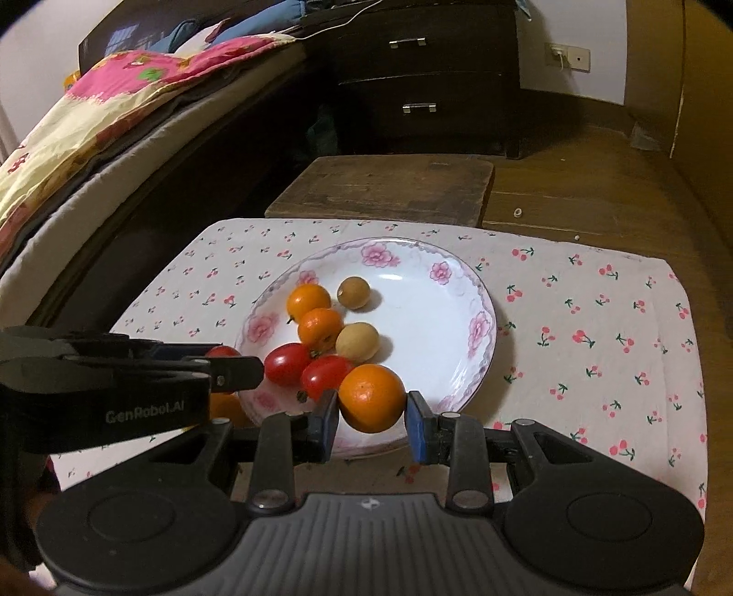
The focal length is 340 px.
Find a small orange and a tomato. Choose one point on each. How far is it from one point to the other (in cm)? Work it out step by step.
Small orange: pixel (372, 398), depth ≈ 13.3 cm
Tomato: pixel (286, 363), depth ≈ 22.7 cm
Offset in the image plane ≈ 5.8 cm
Depth offset = 22.7 - 13.3 = 9.4 cm
Distance = sqrt(offset in the image plane^2 + depth offset^2) = sqrt(5.8^2 + 9.4^2) = 11.0 cm
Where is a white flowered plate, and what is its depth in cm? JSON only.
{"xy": [431, 309], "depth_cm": 25.6}
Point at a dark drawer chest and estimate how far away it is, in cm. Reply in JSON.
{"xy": [426, 77], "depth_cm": 72.7}
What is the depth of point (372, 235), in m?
0.33
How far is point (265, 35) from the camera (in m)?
0.58
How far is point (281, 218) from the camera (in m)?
0.41
